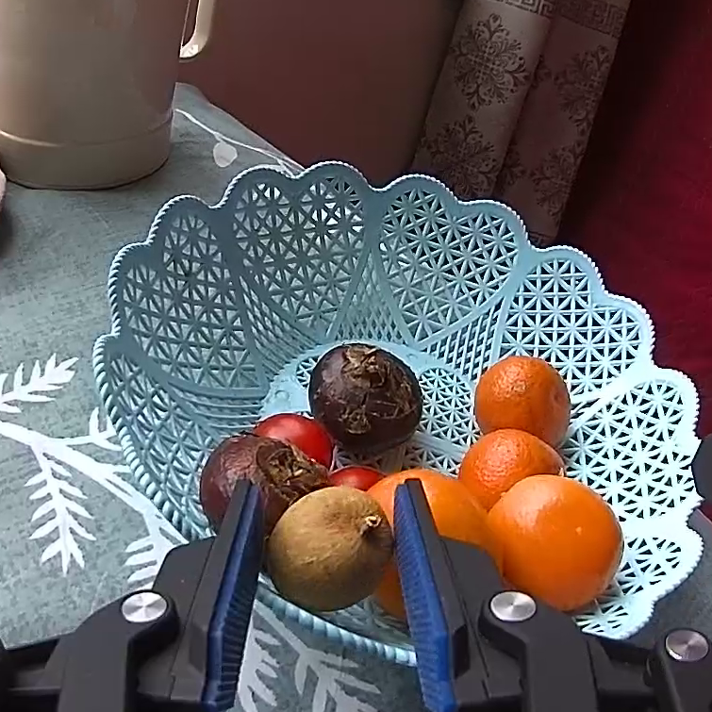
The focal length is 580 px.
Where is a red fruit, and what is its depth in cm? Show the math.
Location: (321, 439)
Endpoints: (266, 418), (333, 449)
Size in pixels = sqrt((333 - 266)^2 + (449 - 418)^2) = 74 px
Physical size: about 2.4 cm
Depth = focal length * physical size / size in pixels = 580 * 2.4 / 74 = 18.8 cm
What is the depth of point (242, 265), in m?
0.235
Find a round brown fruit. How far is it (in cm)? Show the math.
Location: (331, 545)
Endpoints: (273, 582), (385, 517)
Size in pixels = sqrt((385 - 273)^2 + (582 - 517)^2) = 129 px
Physical size: about 2.8 cm
Depth = focal length * physical size / size in pixels = 580 * 2.8 / 129 = 12.6 cm
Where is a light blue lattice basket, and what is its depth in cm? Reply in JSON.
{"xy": [226, 307], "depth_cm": 22.5}
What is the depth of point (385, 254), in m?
0.269
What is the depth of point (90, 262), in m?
0.254
